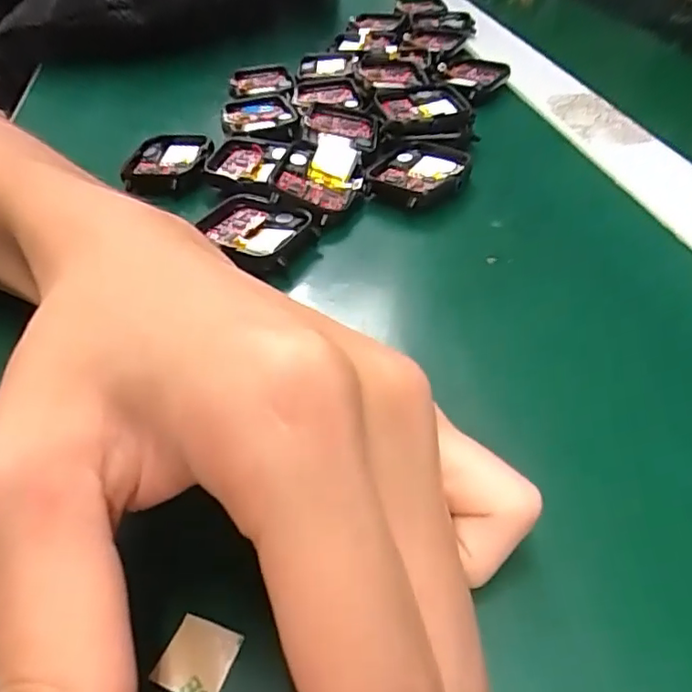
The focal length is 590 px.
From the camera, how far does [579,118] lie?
0.309 meters

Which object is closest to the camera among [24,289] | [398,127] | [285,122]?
[24,289]

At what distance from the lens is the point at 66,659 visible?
0.282 feet

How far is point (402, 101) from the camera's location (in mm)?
295

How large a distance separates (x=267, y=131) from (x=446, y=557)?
0.854 ft

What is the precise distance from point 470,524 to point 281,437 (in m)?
0.065

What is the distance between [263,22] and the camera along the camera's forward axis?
1.468ft

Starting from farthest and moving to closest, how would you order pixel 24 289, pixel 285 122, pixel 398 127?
1. pixel 285 122
2. pixel 398 127
3. pixel 24 289

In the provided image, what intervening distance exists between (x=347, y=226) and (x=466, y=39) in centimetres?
22.1

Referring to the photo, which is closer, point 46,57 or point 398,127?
point 398,127

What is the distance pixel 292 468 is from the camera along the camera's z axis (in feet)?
0.273

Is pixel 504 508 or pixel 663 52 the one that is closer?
pixel 504 508

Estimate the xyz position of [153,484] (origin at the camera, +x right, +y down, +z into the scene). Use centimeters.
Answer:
(-3.4, 2.4, 10.4)

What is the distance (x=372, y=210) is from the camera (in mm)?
254

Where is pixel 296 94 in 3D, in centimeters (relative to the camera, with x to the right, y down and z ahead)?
(-2.7, -13.8, 32.3)

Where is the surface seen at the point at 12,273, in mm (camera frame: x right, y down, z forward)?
(-102, -22, 180)

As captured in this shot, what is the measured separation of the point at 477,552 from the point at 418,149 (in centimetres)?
20.0

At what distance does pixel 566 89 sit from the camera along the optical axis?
341 millimetres

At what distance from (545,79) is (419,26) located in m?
0.110

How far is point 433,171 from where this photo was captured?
264mm

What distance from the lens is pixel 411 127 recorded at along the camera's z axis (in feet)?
0.914

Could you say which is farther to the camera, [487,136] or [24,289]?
[487,136]
